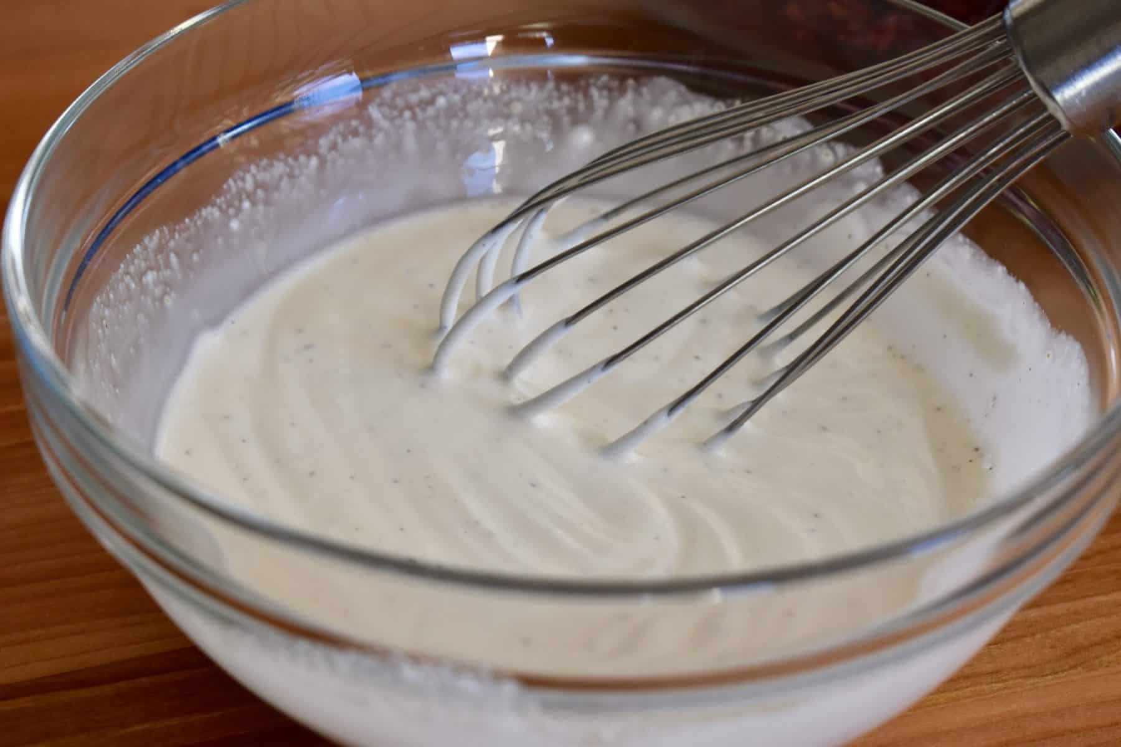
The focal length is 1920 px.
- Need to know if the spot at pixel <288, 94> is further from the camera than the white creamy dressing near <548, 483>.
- yes
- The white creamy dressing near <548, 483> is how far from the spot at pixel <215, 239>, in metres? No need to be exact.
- approximately 0.09 metres
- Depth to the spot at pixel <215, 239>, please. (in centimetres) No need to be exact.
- approximately 36 centimetres
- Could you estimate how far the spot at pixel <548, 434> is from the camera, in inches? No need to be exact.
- approximately 13 inches
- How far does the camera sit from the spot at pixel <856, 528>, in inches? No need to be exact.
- approximately 12 inches
